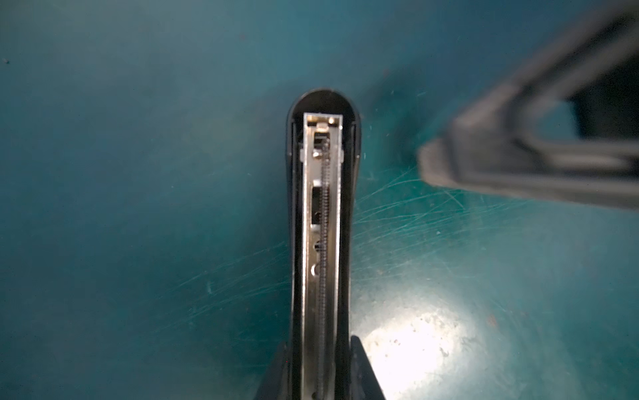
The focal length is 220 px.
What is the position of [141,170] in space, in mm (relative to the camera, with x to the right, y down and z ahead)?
(-85, -20, 109)

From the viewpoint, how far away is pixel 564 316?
0.12 m

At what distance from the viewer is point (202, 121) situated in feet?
0.37

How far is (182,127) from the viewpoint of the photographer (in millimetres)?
113

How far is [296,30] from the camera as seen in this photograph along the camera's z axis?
12.3 centimetres

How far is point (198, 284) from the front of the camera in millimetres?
107

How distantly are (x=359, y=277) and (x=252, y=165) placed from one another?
0.08 meters

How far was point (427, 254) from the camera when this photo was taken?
0.12m

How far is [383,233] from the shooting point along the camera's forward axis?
118 millimetres

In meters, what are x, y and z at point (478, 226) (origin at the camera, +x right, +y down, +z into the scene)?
(0.090, 0.006, 0.123)

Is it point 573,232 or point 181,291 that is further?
point 573,232

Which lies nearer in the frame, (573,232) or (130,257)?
(130,257)

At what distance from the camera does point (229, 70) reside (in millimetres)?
117

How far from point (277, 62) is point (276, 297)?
0.375ft

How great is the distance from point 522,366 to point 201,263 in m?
0.17

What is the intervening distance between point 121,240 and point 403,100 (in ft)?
0.52
